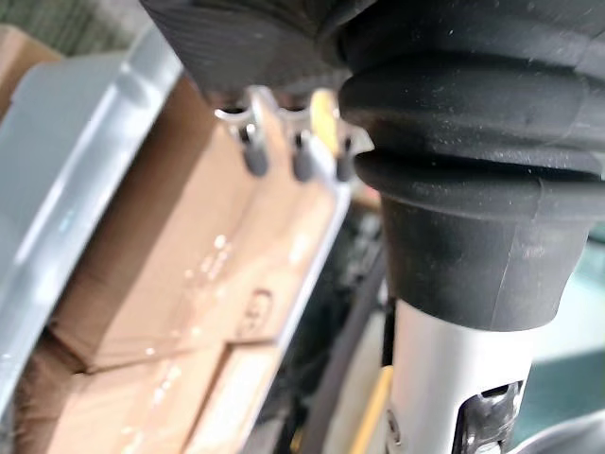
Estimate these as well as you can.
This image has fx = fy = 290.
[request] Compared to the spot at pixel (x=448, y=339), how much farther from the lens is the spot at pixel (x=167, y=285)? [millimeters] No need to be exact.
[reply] 159
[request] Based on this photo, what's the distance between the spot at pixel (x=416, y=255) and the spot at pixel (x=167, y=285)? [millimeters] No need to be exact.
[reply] 216
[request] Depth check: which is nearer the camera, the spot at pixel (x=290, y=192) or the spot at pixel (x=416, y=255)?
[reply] spot at pixel (x=416, y=255)
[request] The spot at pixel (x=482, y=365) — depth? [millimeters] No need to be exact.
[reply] 70
